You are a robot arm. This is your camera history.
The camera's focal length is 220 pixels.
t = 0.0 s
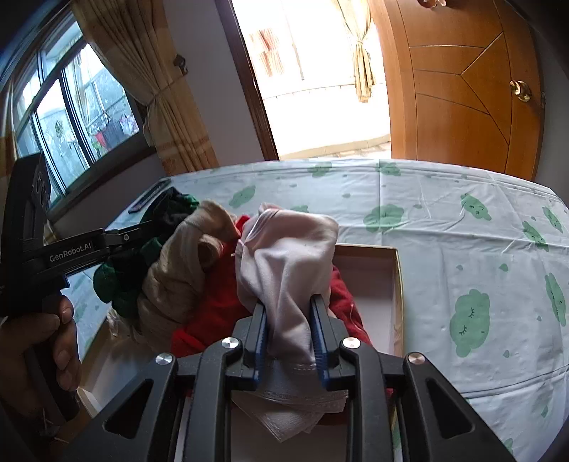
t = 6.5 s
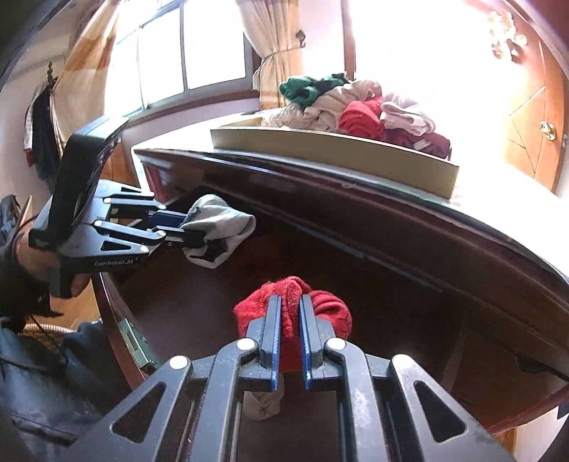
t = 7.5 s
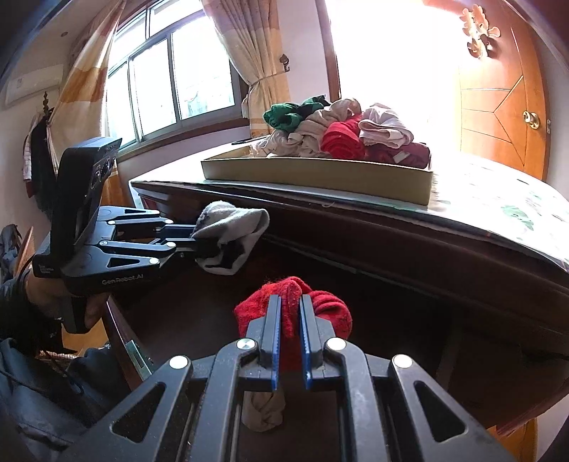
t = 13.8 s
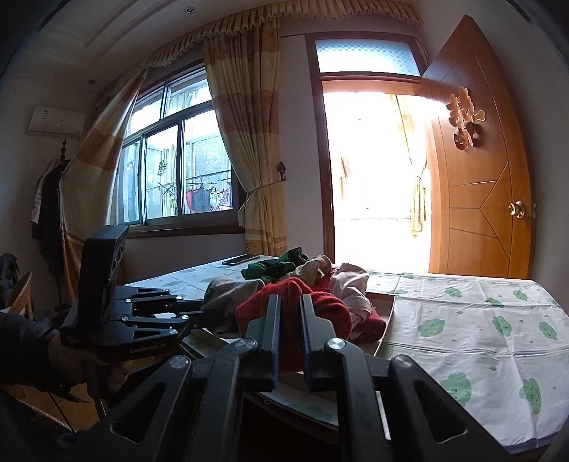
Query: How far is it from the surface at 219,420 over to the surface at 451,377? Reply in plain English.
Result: In the real scene, the surface at 219,420 and the surface at 451,377 are separated by 10.2 in, point to point.
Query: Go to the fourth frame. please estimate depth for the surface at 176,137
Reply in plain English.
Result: The surface at 176,137 appears at a camera distance of 59.5 in.
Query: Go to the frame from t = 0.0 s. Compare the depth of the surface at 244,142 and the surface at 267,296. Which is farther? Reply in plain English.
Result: Depth comparison of the surface at 244,142 and the surface at 267,296: the farther is the surface at 244,142.
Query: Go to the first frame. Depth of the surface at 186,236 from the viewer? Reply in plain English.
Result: The surface at 186,236 lies at roughly 5.3 in from the camera.
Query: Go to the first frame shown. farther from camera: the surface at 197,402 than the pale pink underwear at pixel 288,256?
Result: no
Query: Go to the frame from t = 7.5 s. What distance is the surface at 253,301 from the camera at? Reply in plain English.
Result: The surface at 253,301 lies at roughly 4.7 in from the camera.
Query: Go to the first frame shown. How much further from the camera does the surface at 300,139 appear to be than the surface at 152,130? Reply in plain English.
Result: Behind the surface at 152,130, at a greater camera distance, sits the surface at 300,139, by 60.1 in.
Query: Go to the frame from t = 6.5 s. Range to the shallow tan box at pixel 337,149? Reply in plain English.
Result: Judging by eye, the shallow tan box at pixel 337,149 is 6.7 in from the camera.
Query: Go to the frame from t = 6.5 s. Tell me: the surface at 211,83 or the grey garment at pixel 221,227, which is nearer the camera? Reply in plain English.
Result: Between the surface at 211,83 and the grey garment at pixel 221,227, the one more in the foreground is the grey garment at pixel 221,227.
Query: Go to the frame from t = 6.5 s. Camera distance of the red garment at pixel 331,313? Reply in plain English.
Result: The red garment at pixel 331,313 has a depth from the camera of 4.3 in.
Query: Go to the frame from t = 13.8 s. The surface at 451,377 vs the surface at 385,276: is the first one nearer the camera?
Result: yes
